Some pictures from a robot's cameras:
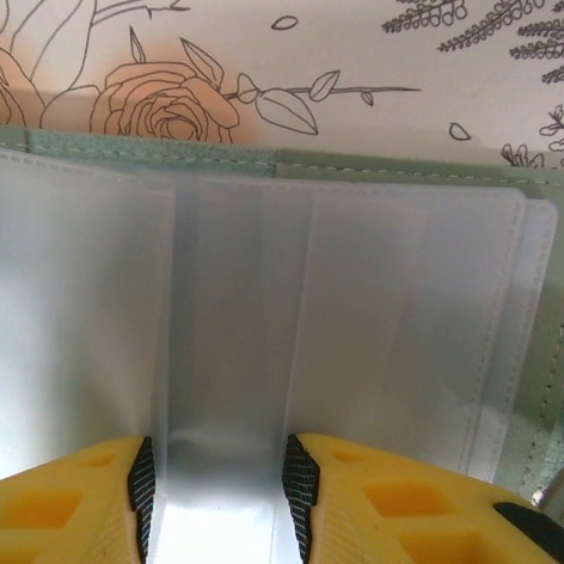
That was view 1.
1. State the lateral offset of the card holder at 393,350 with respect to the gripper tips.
right by 0.031 m
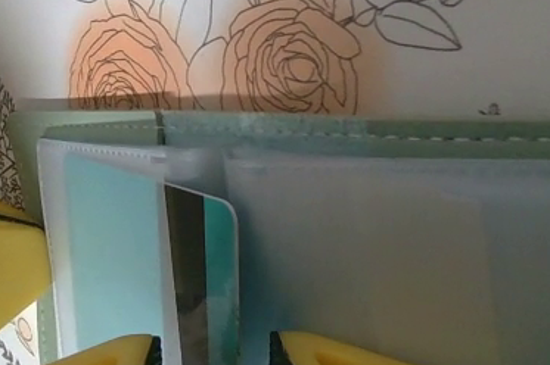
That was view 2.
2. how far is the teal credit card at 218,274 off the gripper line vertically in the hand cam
up by 0.012 m
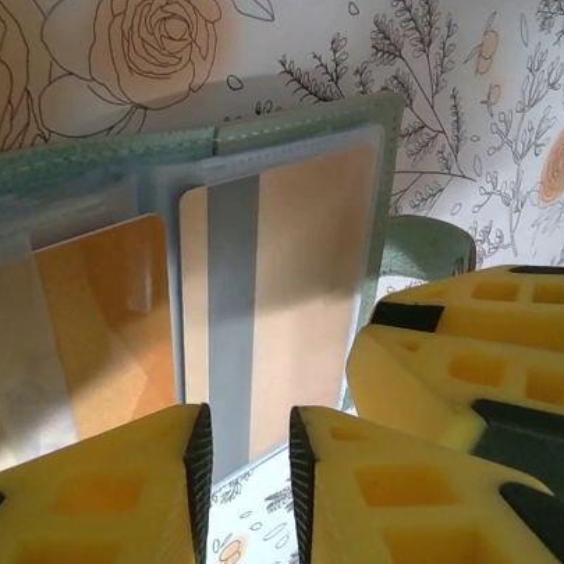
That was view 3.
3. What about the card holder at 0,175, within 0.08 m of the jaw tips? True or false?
true
